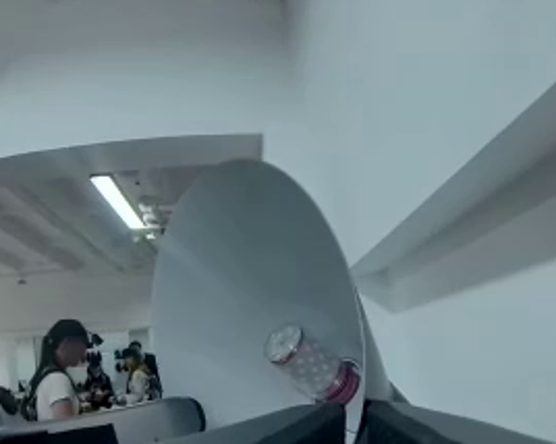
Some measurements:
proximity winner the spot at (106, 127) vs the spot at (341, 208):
the spot at (341, 208)
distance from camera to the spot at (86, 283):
591 cm
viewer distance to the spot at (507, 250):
46 cm
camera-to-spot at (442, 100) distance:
41 cm
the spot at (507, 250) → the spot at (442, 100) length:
30 cm
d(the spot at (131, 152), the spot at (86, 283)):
576 cm
